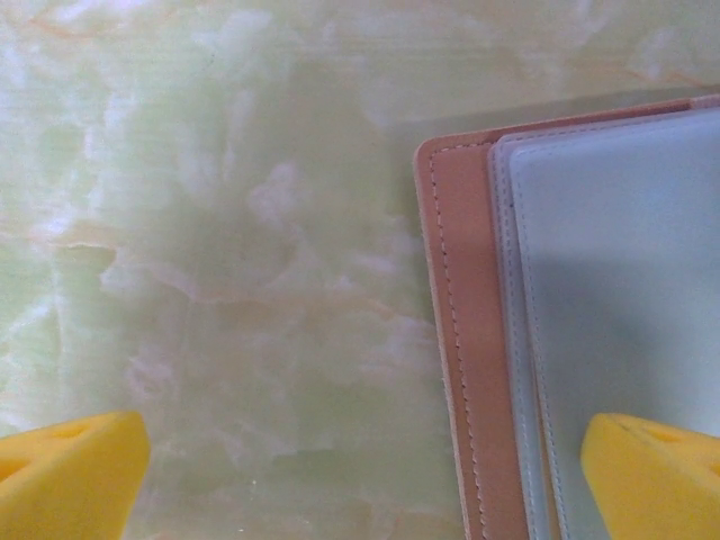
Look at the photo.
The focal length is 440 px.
I'm checking: the spot at (608,233) further than 0.2m from the camera? True or false?
false
Depth reading at the spot at (696,486), in meters?
roughly 0.062m
How far is the spot at (497,151) from where the picture was taken, in meters?
roughly 0.090m
How far off is the spot at (79,510) from the spot at (696,486), in meters?
roughly 0.095m
Which is closer: the spot at (28,54), the spot at (79,510)?
the spot at (79,510)
